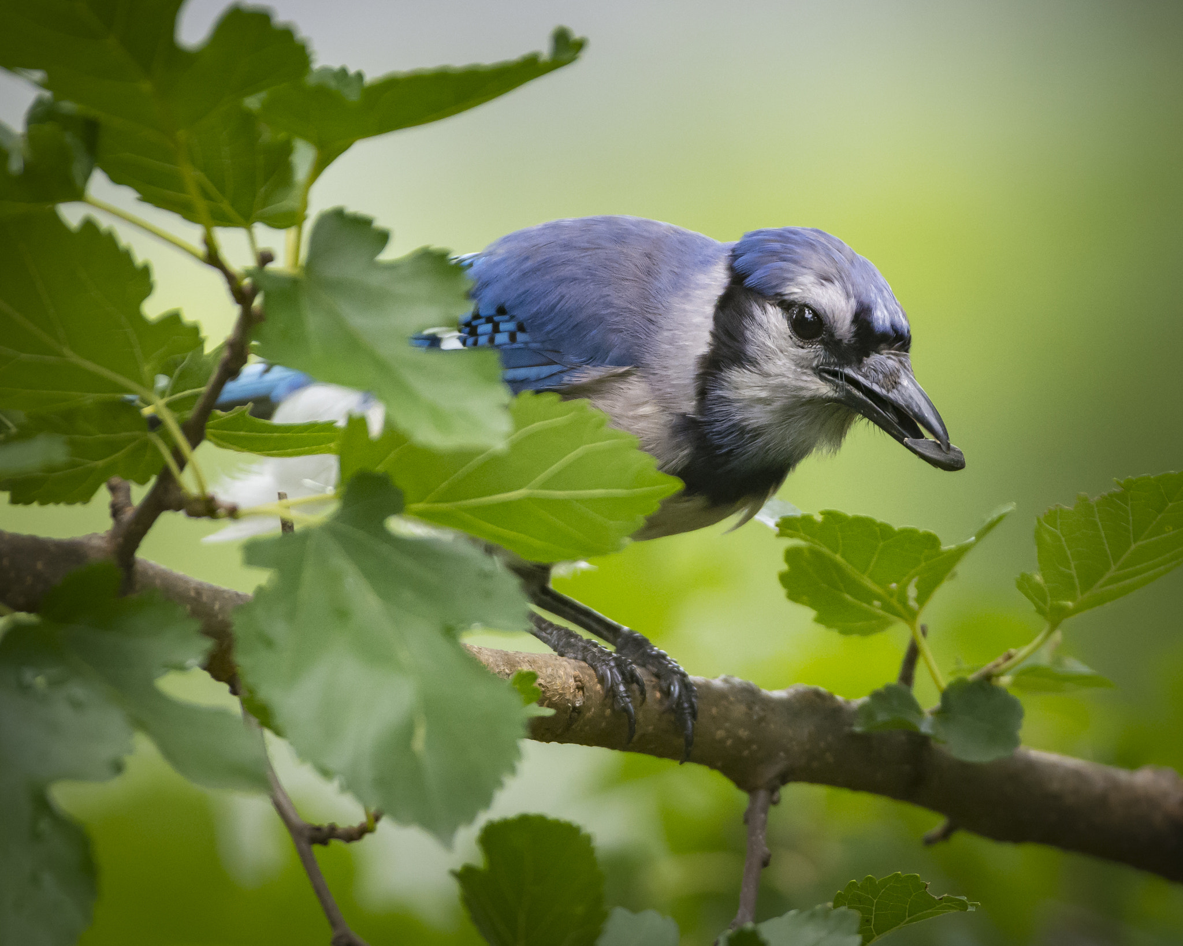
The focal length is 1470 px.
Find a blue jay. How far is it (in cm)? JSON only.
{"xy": [683, 376], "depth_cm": 30.5}
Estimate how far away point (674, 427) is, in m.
0.30
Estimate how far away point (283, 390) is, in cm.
32.2
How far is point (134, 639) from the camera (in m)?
0.15
